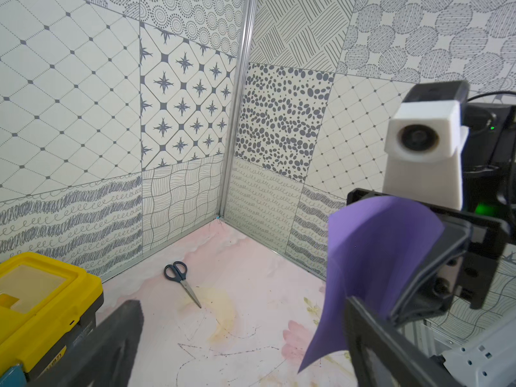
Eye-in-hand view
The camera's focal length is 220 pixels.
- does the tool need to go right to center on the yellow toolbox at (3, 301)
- No.
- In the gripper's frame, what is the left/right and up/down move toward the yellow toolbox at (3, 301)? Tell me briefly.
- You'd move 14.3 inches to the left and 8.1 inches down.
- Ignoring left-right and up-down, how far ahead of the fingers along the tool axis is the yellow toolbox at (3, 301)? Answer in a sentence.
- Along where the gripper points, the separation between its tips and the yellow toolbox at (3, 301) is 6.3 inches.
